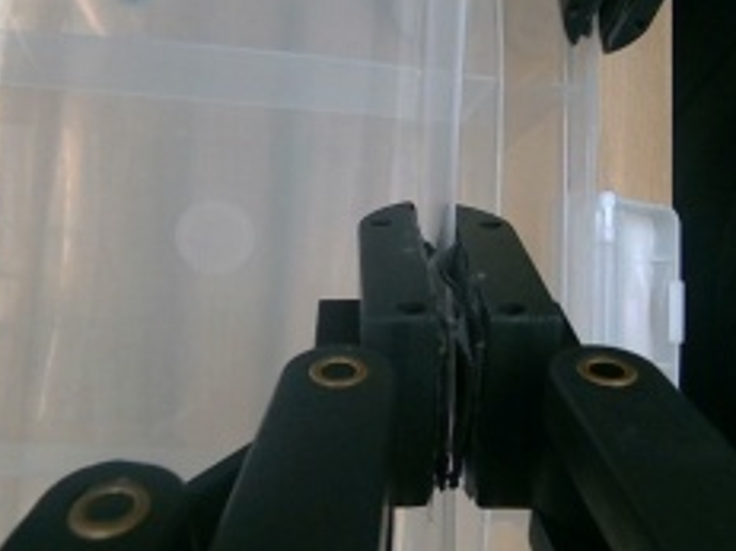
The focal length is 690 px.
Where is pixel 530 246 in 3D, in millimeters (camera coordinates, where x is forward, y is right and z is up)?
(289, 68, 12)

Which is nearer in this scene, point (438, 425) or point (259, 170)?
point (438, 425)

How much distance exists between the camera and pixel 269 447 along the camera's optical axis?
0.065 m

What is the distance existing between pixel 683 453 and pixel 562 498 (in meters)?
0.019

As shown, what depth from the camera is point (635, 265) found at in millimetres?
224

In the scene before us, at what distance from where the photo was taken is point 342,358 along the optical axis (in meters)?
0.080

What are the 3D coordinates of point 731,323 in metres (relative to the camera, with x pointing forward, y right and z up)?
(0.323, 0.172, -0.023)

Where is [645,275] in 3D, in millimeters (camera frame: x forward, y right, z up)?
(226, 91, 0)

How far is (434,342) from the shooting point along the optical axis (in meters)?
0.085

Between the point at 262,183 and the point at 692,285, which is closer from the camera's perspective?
the point at 262,183

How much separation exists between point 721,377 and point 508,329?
0.965 ft

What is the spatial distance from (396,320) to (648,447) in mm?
33

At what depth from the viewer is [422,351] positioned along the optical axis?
0.279ft

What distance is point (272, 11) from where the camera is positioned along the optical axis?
0.274 m

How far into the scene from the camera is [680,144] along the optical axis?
359 mm

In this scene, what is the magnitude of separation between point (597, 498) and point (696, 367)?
1.018 ft

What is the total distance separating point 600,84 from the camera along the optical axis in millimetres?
301

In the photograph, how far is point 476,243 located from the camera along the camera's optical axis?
10.4cm

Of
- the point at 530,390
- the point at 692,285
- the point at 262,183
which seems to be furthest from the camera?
the point at 692,285

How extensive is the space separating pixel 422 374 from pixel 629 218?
0.160 m

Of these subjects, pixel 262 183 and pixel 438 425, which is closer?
pixel 438 425

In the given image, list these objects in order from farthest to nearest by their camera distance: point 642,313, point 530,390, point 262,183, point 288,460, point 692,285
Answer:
point 692,285 → point 262,183 → point 642,313 → point 530,390 → point 288,460

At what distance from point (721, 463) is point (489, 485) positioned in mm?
33
